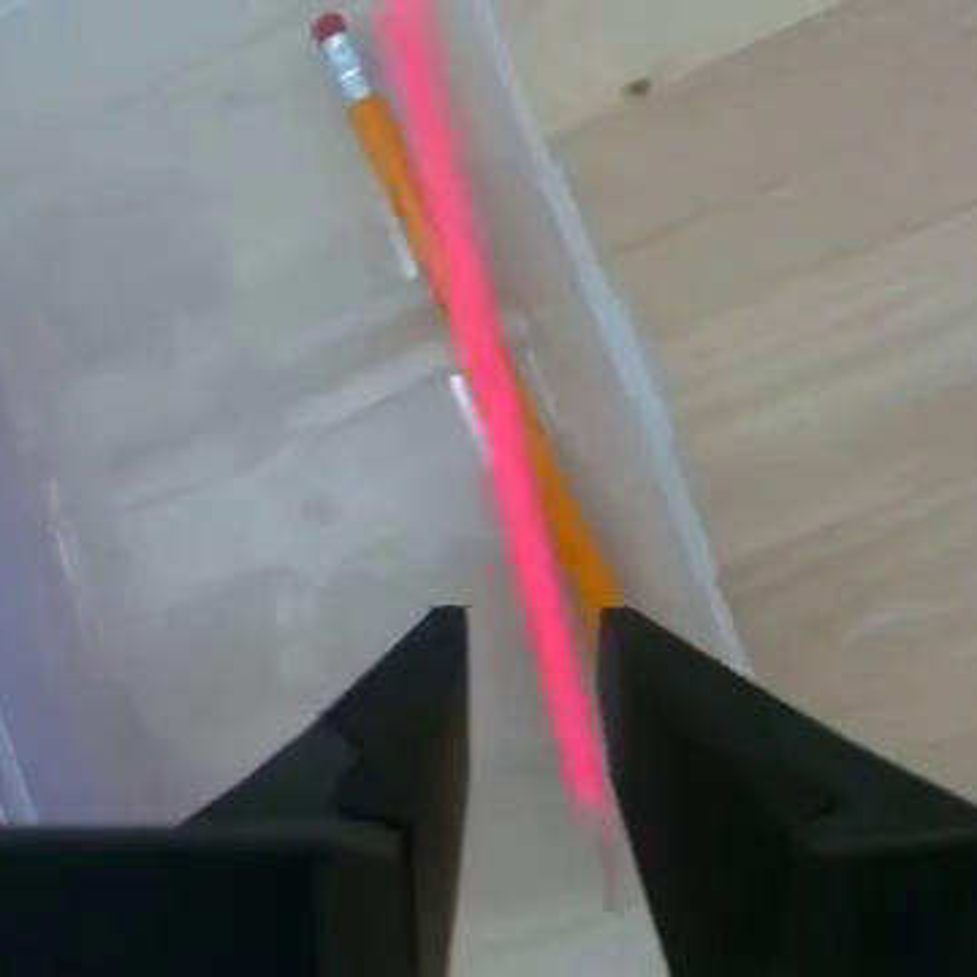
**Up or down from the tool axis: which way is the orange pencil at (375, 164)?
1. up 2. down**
1. up

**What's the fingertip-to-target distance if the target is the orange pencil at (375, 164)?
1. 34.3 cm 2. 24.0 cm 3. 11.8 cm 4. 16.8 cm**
3. 11.8 cm

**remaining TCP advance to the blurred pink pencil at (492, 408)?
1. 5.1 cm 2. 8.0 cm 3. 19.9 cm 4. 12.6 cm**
2. 8.0 cm

